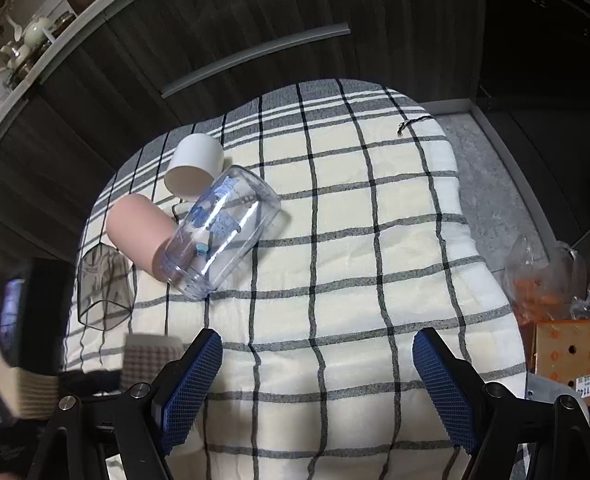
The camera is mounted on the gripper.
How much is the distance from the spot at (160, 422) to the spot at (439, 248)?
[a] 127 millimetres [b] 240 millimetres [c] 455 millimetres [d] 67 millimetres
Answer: [b] 240 millimetres
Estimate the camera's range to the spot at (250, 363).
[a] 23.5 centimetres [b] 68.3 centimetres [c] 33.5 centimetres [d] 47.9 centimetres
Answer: [a] 23.5 centimetres
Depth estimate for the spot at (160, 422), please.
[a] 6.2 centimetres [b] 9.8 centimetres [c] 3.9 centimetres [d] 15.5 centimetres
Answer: [a] 6.2 centimetres
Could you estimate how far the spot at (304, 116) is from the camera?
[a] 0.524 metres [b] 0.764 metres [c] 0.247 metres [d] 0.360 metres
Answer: [d] 0.360 metres
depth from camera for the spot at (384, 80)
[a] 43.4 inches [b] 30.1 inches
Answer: [b] 30.1 inches
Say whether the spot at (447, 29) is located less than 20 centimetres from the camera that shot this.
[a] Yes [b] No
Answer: [b] No
